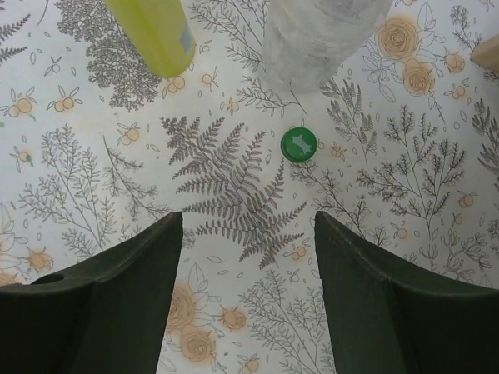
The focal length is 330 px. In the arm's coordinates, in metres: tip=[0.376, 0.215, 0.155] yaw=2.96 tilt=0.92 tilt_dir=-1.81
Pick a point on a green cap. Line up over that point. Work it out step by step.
Green cap: at (299, 142)
Going straight down, the gripper lands at: (238, 206)
Gap right in the image ≈ 0.050 m
Gap up in the image ≈ 0.055 m
Image right, in the arm's axes = (cos(yaw), sin(yaw)) = (cos(2.96), sin(2.96)) = (-0.984, 0.181)
Image up, in the arm's axes = (-sin(yaw), cos(yaw)) = (-0.181, -0.984)
Move = gap right * image right + gap up * image up = 0.050 * (-0.984, 0.181) + 0.055 * (-0.181, -0.984) = (-0.059, -0.045) m
Goal = tip + move = (0.376, 0.215) + (-0.059, -0.045) = (0.317, 0.170) m
Distance to move = sqrt((-0.059)^2 + (-0.045)^2) = 0.074 m
Lined up before moving (within 0.02 m)? 0.074 >= 0.02, so no
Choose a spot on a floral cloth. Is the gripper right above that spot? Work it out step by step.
Floral cloth: at (99, 147)
Going straight down, the gripper lands at: (238, 206)
Gap right in the image ≈ -0.120 m
Gap up in the image ≈ 0.051 m
Image right, in the arm's axes = (cos(yaw), sin(yaw)) = (cos(2.96), sin(2.96)) = (-0.984, 0.181)
Image up, in the arm's axes = (-sin(yaw), cos(yaw)) = (-0.181, -0.984)
Move = gap right * image right + gap up * image up = -0.120 * (-0.984, 0.181) + 0.051 * (-0.181, -0.984) = (0.109, -0.072) m
Goal = tip + move = (0.376, 0.215) + (0.109, -0.072) = (0.485, 0.143) m
Distance to move = sqrt(0.109^2 + (-0.072)^2) = 0.131 m
Lined up (within 0.02 m)? 0.131 >= 0.02, so no
